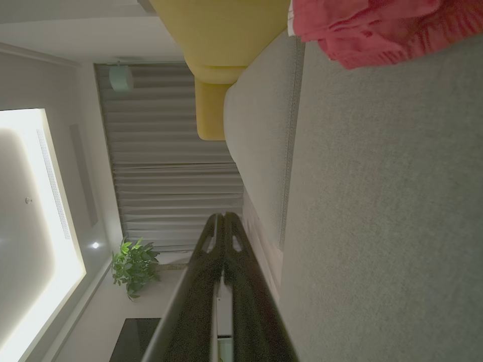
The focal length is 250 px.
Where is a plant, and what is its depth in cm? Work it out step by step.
Pixel: (134, 262)
Endpoints: (113, 281), (153, 250)
Apparent size = sqrt((153 - 113)**2 + (281 - 250)**2) = 51 px
Real size ~ 66.4 cm
Distance from the camera = focal length * real size / apparent size = 250 * 66.4 / 51 = 325.5 cm
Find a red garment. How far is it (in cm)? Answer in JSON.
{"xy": [374, 31], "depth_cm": 10.7}
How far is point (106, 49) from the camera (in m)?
2.448
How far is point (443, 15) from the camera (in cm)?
10.2
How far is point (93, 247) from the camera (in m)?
3.764
